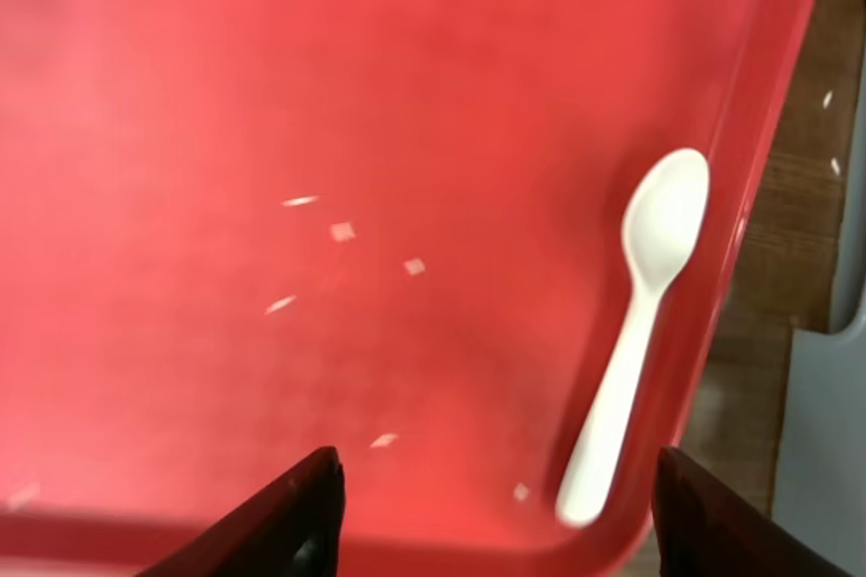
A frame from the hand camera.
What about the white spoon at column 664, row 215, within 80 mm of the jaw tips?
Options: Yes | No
No
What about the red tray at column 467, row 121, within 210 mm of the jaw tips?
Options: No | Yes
Yes
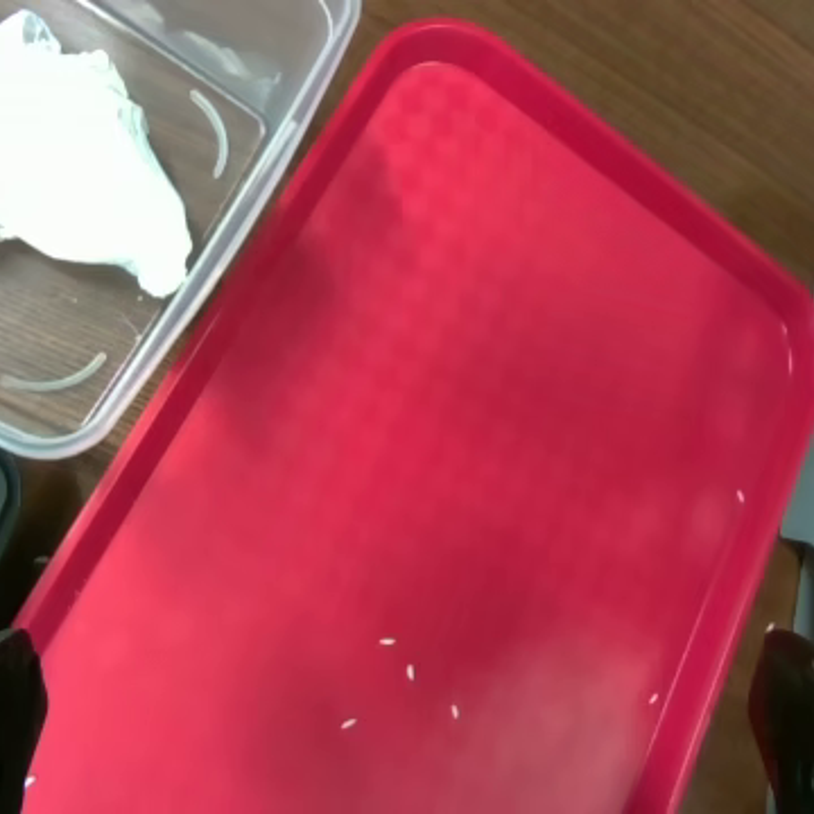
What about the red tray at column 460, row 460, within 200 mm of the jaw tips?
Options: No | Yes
No
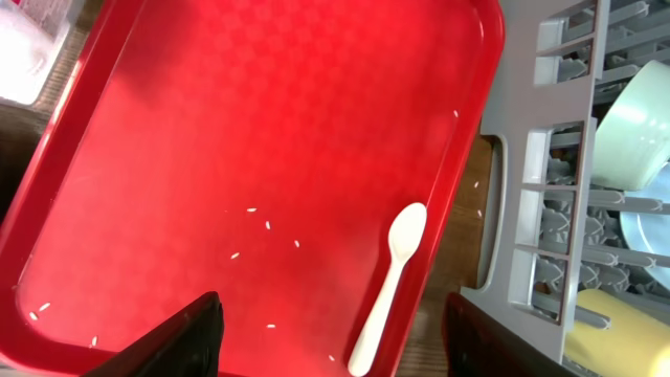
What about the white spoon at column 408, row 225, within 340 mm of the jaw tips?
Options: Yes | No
Yes
